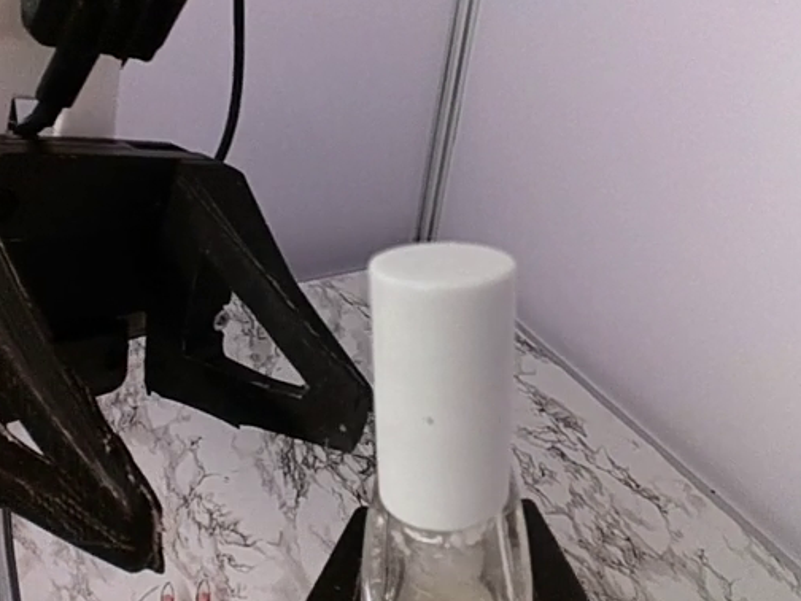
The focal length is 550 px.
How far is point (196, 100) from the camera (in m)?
0.67
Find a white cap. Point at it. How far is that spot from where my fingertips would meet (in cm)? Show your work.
Where the fingertips would meet: pixel (441, 526), depth ≈ 9.4 cm
White cap: pixel (444, 298), depth ≈ 5.1 cm
Forward = object depth - fingertip depth = 5.1 - 9.4 = -4.3 cm
Right of the fingertips ≈ 0.0 cm
Down from the fingertips ≈ -4.7 cm
Straight-line distance = sqrt(forward^2 + right^2 + down^2) = sqrt((-4.3)^2 + 0.0^2 + (-4.7)^2) = 6.4 cm
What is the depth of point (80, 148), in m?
0.11
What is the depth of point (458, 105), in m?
0.90
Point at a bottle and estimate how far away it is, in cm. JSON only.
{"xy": [444, 555], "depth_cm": 5.9}
